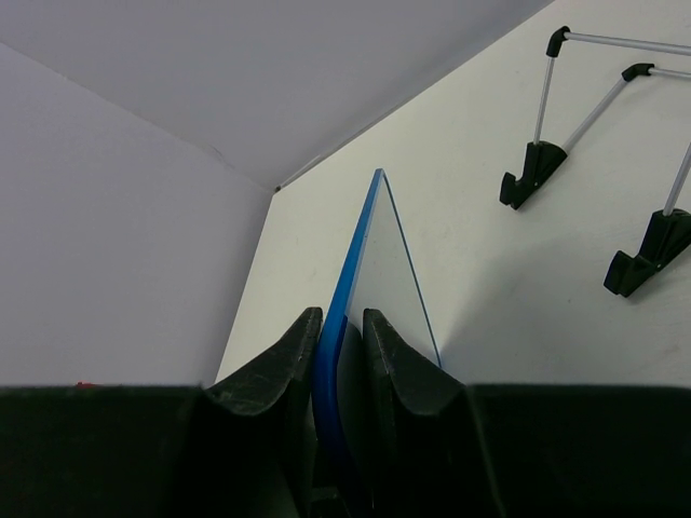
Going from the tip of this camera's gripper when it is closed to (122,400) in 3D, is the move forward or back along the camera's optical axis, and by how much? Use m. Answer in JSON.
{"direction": "back", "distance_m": 0.117}

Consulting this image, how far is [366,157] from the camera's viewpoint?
2.467ft

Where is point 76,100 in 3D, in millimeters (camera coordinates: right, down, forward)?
(-542, -318, 852)

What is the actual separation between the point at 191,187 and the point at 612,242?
859 mm

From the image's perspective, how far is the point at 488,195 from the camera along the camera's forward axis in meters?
0.474

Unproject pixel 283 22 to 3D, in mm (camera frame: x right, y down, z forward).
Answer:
(-96, -377, 675)

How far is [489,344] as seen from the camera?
0.390 meters

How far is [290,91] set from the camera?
0.808 meters

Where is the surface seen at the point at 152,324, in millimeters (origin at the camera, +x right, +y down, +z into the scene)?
(-383, 134, 850)

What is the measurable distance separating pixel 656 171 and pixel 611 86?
11.8 centimetres

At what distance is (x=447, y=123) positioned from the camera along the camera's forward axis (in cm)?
59.9

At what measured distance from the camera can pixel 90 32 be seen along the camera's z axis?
751mm

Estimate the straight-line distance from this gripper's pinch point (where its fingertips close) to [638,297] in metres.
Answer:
0.270

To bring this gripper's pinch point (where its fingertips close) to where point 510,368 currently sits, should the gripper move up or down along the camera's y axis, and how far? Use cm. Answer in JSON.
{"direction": "down", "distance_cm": 7.7}

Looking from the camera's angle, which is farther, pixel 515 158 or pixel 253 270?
pixel 253 270

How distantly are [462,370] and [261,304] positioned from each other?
51.0 cm

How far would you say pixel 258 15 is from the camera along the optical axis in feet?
2.201

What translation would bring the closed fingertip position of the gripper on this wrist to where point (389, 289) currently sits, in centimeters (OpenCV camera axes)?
(2.6, -0.3, 6.5)

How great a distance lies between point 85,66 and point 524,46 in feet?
2.610

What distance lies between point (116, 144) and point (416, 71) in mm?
627

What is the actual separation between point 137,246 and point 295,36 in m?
0.513

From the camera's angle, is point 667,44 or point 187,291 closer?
point 667,44

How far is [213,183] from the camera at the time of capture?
3.308 ft

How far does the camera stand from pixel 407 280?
27.6cm

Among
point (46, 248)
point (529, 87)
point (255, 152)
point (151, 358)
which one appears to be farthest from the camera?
point (255, 152)

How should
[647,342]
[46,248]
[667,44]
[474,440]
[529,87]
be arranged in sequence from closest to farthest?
[474,440]
[647,342]
[667,44]
[529,87]
[46,248]
